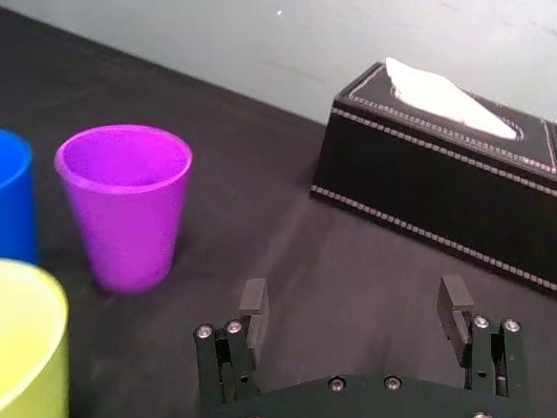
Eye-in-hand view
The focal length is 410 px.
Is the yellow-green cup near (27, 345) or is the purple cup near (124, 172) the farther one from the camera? The purple cup.
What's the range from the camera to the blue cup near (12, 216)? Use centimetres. Roughly 18.7 centimetres.
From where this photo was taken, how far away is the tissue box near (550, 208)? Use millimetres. Roughly 288 millimetres.
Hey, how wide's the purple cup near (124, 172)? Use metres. Roughly 0.057 metres.
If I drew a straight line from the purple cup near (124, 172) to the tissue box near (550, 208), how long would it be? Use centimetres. Roughly 28.3 centimetres.
